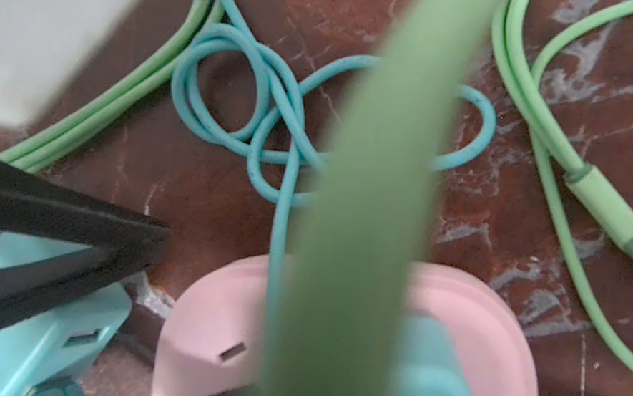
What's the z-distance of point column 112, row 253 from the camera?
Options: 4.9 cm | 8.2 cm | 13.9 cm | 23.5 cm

13.9 cm

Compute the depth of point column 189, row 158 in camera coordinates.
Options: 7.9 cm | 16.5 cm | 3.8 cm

16.5 cm

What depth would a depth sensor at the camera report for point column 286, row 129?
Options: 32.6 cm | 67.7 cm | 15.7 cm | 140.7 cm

15.7 cm

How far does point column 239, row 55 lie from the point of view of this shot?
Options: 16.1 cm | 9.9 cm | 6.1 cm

16.1 cm

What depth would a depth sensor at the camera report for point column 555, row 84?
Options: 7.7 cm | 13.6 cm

13.6 cm

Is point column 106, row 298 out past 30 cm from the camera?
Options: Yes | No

No

